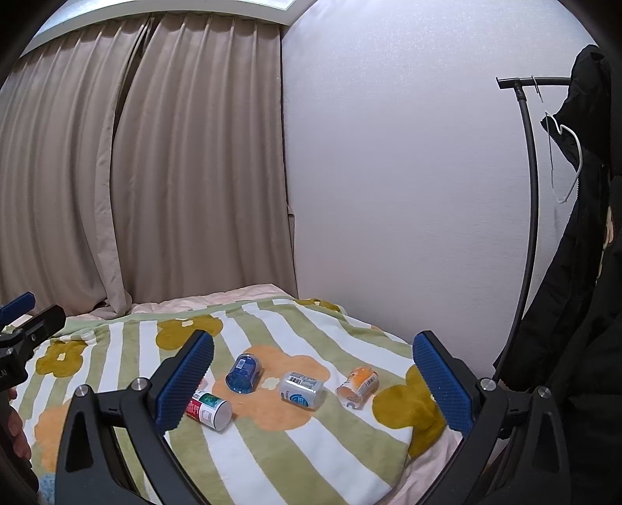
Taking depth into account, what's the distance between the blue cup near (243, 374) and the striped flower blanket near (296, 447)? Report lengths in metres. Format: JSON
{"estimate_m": 0.206}
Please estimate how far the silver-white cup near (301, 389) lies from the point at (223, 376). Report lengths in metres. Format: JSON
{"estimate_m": 0.226}
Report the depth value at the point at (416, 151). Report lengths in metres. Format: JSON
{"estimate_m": 0.630}
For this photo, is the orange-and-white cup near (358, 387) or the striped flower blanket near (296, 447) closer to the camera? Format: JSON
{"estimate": "striped flower blanket"}
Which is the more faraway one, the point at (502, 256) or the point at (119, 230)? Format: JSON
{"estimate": "point at (119, 230)"}
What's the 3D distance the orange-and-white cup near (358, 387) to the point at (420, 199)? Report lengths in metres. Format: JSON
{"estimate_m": 0.562}
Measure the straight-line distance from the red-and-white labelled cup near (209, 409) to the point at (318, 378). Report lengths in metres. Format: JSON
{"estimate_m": 0.257}
